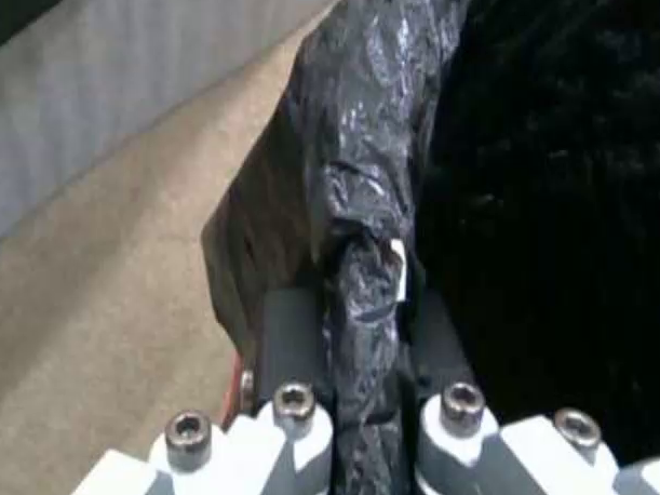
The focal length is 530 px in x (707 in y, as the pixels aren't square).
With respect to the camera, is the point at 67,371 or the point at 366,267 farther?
the point at 67,371

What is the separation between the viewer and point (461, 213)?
212 mm

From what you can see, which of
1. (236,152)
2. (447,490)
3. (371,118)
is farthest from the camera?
(236,152)

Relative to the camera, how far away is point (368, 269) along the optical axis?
0.328 ft

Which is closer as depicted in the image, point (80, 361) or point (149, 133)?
point (80, 361)

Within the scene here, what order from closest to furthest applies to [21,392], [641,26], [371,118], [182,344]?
[371,118]
[641,26]
[21,392]
[182,344]

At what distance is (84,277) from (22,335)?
0.225ft

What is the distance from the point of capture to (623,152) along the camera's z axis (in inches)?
7.83

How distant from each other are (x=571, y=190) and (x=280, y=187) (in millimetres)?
130

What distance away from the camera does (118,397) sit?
0.441m

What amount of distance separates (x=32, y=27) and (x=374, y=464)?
42.0cm

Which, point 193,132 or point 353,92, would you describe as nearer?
point 353,92

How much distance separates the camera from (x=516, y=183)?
0.677 feet

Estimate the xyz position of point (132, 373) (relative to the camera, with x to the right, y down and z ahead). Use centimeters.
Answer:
(-17.7, 8.4, 45.4)

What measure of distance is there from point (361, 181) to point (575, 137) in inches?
4.99

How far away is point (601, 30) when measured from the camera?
178 mm

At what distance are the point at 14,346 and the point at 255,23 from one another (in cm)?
39.6

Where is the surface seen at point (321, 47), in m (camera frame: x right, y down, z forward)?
(-0.002, -0.034, 0.120)

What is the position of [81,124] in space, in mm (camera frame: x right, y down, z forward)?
(-242, -90, 498)

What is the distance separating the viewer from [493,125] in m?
0.193

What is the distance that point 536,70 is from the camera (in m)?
0.184

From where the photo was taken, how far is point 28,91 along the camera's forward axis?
0.423 meters

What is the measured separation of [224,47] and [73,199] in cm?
22.3
